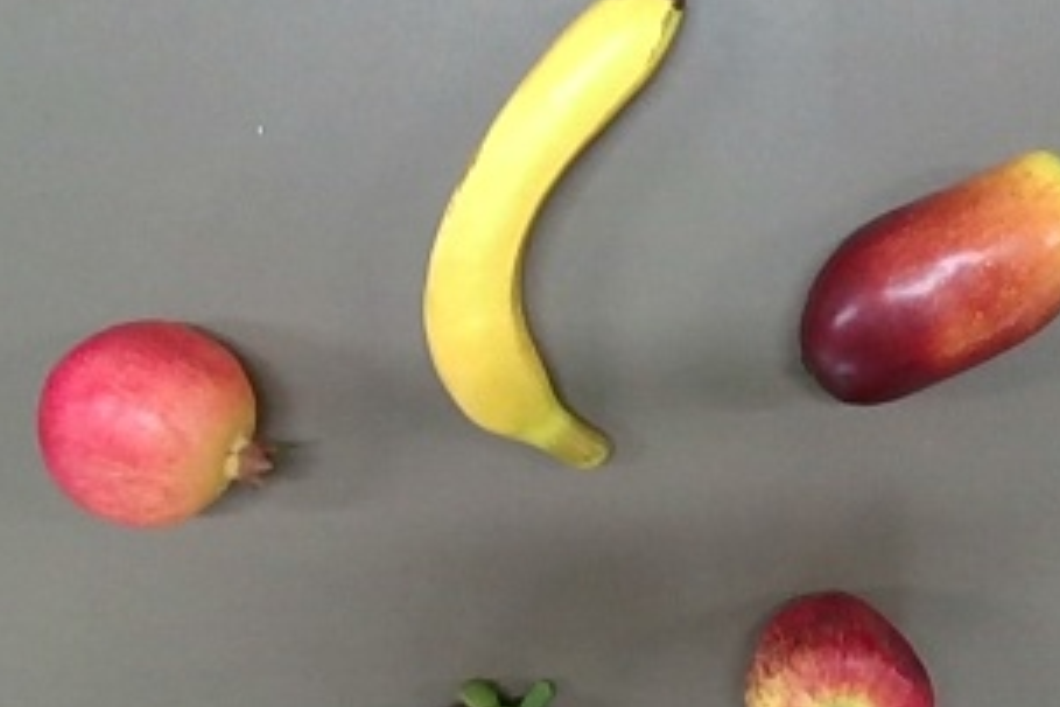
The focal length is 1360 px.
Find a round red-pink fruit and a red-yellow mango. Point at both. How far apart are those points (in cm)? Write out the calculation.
Round red-pink fruit: pixel (155, 425), depth ≈ 49.5 cm
Red-yellow mango: pixel (946, 278), depth ≈ 48.1 cm
Difference across the image ≈ 29.1 cm
Depth difference = 49.5 - 48.1 = 1.4 cm
Straight-line distance = sqrt(difference across the image^2 + depth difference^2) = sqrt(29.1^2 + 1.4^2) = 29.1 cm
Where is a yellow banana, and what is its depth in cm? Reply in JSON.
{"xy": [491, 222], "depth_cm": 50.8}
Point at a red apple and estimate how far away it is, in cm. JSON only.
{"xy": [841, 698], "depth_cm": 49.8}
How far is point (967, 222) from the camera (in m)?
0.484
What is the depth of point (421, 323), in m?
0.545
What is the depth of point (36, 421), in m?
0.505
